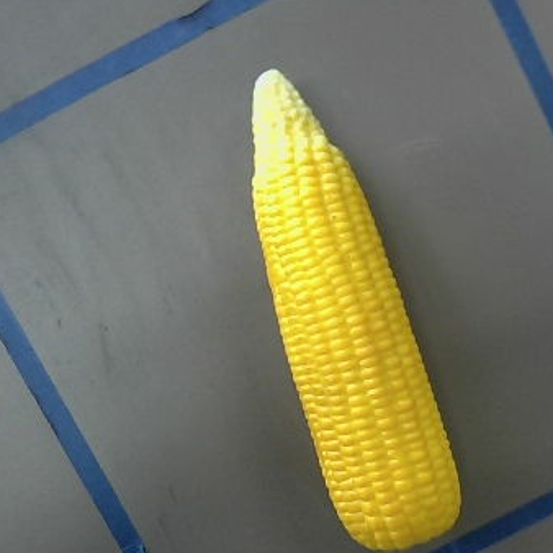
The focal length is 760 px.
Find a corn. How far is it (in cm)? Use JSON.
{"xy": [372, 409], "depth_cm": 27.1}
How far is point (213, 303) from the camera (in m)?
0.311
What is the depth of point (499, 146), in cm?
30.6
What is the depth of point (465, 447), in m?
0.321
